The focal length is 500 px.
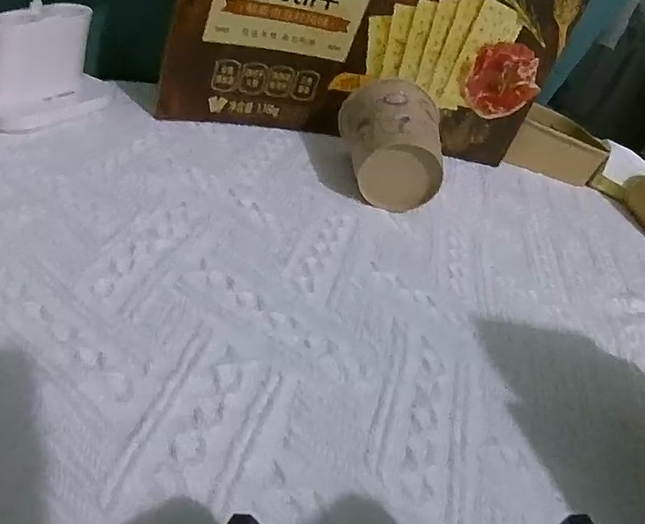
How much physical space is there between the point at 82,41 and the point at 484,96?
0.342 metres

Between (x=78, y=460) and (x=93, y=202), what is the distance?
15.1 centimetres

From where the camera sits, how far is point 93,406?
15.0 centimetres

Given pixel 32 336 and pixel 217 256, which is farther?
pixel 217 256

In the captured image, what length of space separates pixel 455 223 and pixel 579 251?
12.7 centimetres

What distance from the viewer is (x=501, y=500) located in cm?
16.0

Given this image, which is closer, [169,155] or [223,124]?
[169,155]

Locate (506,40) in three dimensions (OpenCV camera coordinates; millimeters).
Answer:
(147, -204, 384)

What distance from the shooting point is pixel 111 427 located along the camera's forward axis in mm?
146

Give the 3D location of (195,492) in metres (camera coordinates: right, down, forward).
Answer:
(-0.041, 0.067, 0.136)

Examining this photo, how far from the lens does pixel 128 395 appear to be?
157 mm

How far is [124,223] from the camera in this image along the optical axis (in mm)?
236

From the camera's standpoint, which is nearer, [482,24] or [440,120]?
[482,24]

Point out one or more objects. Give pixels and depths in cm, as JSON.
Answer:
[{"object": "cloth", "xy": [253, 327], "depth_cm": 20.1}]

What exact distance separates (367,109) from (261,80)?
0.293 feet

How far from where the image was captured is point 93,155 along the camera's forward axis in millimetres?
284

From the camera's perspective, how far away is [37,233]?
0.214m

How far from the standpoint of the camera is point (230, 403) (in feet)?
0.548
